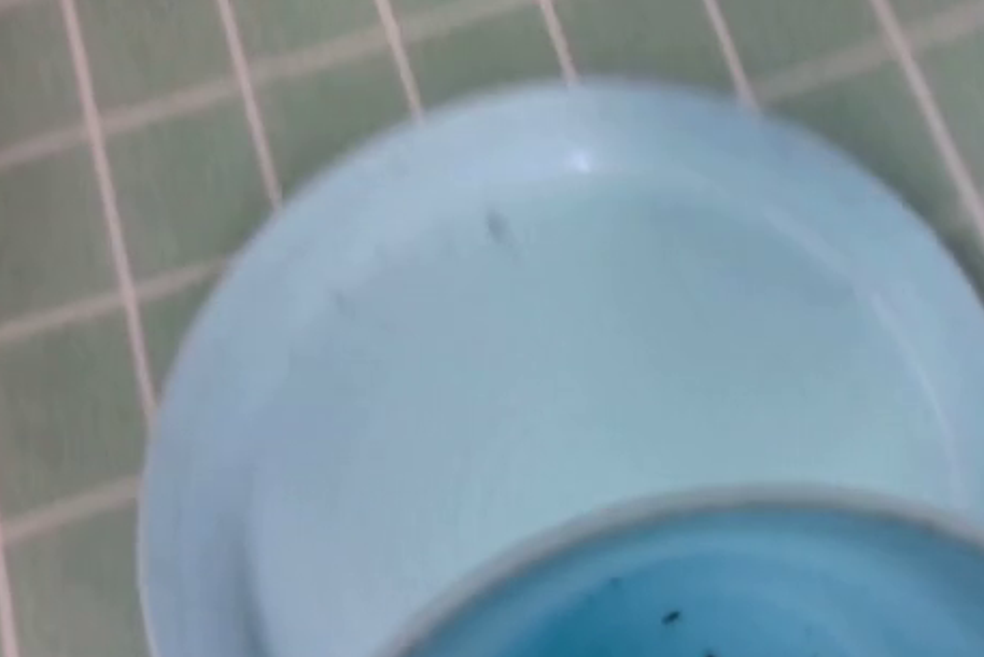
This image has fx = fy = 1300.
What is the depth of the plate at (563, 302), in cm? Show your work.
True span ≈ 20.7 cm
Edge pixels: (140, 548), (943, 250)
Span in the image = √((943 - 140)² + (548 - 250)²) = 857 px
Depth = focal length · true span / span in the image = 1300 · 20.7 / 857 = 31.4 cm
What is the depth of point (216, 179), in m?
0.353
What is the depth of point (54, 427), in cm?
32.8
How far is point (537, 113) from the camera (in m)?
0.343
